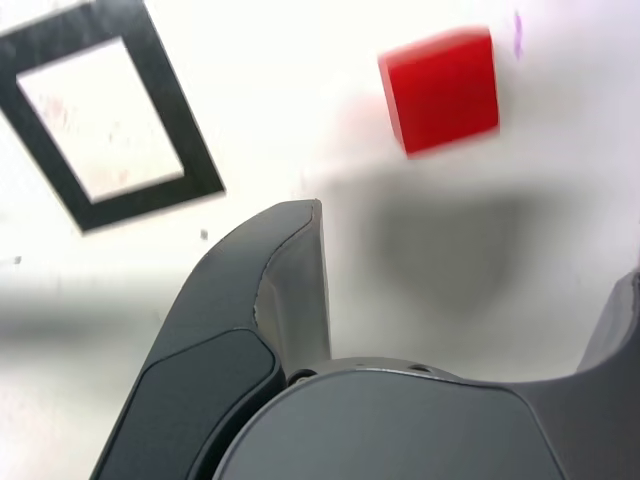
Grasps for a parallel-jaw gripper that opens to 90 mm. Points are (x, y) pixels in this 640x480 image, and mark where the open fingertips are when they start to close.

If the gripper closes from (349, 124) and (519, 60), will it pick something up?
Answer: Yes

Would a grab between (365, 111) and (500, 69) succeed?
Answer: Yes

